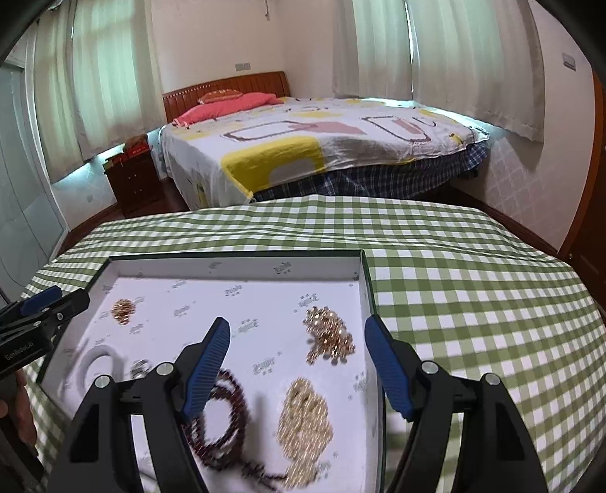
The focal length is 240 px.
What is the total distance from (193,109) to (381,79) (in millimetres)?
1527

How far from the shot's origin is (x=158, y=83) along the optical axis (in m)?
1.47

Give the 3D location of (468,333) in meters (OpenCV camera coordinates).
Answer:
(0.150, 0.075, 0.164)

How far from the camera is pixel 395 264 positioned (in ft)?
0.76

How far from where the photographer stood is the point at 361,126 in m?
0.66

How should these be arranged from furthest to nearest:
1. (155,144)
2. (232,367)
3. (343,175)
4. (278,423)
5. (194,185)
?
(155,144) > (194,185) > (343,175) > (232,367) > (278,423)

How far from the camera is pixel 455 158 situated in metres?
0.84

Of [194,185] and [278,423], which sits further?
[194,185]

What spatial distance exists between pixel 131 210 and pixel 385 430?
2.27 metres

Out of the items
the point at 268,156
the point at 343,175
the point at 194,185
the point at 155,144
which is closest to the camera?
the point at 268,156

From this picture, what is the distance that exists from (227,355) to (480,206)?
162.0cm

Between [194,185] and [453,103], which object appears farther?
[453,103]

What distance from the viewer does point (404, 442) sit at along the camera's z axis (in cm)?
10.6

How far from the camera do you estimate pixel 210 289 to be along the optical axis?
231mm

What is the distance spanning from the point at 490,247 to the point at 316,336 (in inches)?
11.72

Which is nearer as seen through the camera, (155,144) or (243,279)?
(243,279)

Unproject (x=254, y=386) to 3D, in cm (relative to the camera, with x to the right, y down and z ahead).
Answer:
(-3.5, 10.3, 15.0)

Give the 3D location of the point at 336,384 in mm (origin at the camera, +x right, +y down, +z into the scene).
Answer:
(25, 98, 147)

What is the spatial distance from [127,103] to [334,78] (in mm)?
1867

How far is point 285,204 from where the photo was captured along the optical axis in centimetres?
39.3

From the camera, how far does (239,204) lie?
0.42m

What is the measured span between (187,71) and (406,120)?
213.6cm

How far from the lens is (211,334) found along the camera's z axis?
0.09 m
